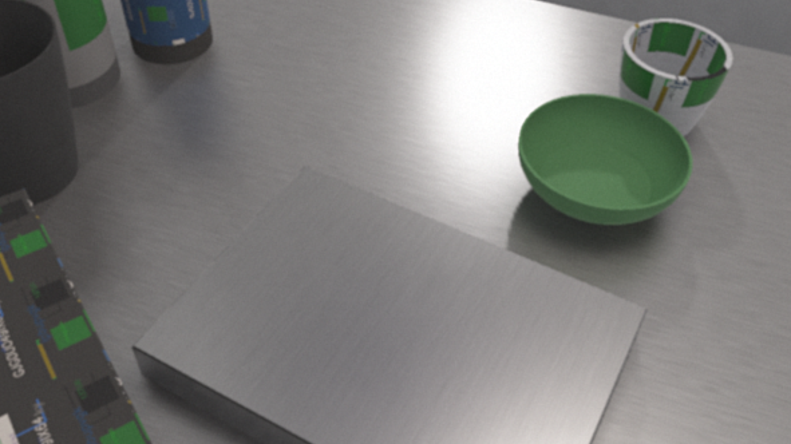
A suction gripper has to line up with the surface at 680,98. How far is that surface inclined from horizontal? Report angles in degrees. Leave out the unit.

83

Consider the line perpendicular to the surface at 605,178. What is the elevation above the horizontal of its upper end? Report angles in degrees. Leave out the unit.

90

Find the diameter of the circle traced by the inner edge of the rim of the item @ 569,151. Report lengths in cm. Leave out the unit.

9

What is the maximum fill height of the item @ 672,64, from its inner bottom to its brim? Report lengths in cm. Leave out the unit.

5

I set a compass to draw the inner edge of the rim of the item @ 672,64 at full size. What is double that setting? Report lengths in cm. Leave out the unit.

6

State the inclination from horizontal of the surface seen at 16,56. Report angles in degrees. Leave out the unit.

84

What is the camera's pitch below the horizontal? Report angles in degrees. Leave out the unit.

47

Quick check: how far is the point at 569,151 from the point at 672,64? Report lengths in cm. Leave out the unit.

10

